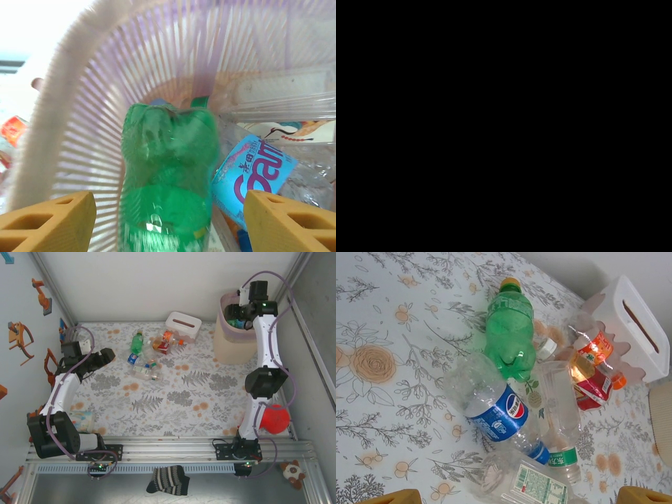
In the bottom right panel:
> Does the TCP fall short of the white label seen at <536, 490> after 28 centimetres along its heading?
No.
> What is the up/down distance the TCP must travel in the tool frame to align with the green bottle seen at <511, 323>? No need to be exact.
In the eye-in-hand camera, the up/down gap between the gripper's aim and the green bottle seen at <511, 323> is 3 centimetres up.
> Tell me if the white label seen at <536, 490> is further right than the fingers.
Yes.
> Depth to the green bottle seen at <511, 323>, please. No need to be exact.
The image puts the green bottle seen at <511, 323> at a depth of 29 centimetres.
